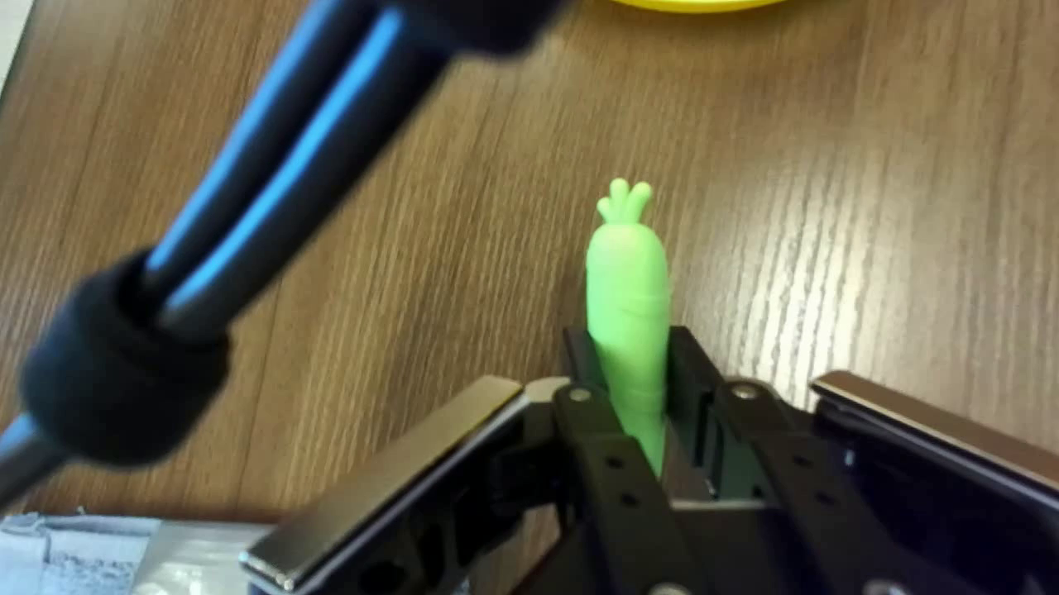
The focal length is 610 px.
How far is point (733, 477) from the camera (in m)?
0.113
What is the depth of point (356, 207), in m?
0.227
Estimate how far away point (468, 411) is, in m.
0.119
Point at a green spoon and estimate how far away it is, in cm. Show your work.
Position in the image: (626, 272)
Edge pixels: (587, 328), (669, 327)
Apparent size = √((669 − 587)² + (328 − 327)²) = 82 px
Real size ≈ 2.2 cm
Distance = focal length × real size / apparent size = 610 × 2.2 / 82 = 16.4 cm
